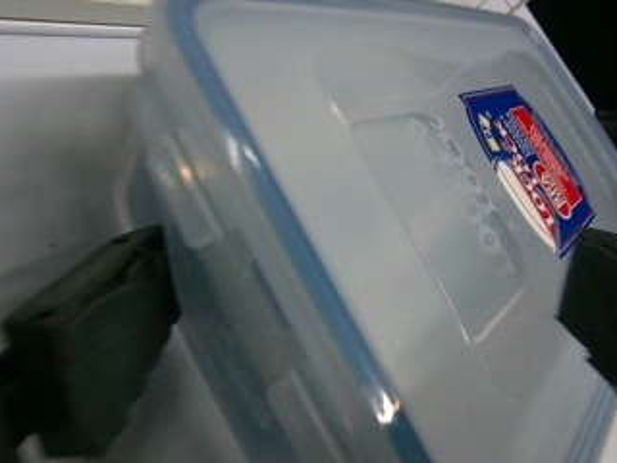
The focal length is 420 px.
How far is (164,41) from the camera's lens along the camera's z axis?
70 mm

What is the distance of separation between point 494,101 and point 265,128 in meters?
0.084

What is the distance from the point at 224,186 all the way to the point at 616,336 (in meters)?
0.070

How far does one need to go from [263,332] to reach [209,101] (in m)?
0.037

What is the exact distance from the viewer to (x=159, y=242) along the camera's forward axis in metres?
0.082

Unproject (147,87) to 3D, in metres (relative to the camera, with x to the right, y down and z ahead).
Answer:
(-0.026, -0.023, 0.068)

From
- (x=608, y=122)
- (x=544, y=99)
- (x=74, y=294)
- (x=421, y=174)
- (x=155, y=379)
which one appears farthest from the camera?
(x=608, y=122)

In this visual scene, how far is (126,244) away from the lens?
0.255 feet

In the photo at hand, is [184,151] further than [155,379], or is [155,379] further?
[155,379]

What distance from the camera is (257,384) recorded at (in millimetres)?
65

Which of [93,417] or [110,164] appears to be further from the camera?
[110,164]

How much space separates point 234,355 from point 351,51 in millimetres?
69

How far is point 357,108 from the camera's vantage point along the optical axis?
8.6 cm

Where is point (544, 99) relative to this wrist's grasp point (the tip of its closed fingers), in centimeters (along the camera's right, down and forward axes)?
(6.9, -4.9, 3.4)

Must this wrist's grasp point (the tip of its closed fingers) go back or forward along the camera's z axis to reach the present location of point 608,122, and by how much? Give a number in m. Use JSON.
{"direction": "forward", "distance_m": 0.093}

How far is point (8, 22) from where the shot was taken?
12.3 centimetres

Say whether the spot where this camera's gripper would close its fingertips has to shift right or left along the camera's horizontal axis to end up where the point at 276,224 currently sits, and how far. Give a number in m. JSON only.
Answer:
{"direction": "left", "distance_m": 0.020}

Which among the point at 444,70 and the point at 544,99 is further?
the point at 544,99

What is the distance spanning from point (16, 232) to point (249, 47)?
0.250ft

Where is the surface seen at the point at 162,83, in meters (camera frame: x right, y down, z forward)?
(-0.024, -0.024, 0.069)

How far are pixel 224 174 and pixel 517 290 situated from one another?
0.228 ft

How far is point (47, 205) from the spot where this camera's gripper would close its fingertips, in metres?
0.085

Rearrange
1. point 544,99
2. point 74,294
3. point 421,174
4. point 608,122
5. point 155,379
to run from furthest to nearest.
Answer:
point 608,122, point 544,99, point 155,379, point 421,174, point 74,294

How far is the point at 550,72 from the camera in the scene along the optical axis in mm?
157

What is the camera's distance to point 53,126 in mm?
122

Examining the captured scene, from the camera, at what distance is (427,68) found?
0.355 feet

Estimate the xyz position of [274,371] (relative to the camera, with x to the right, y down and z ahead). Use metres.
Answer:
(-0.005, 0.020, 0.060)
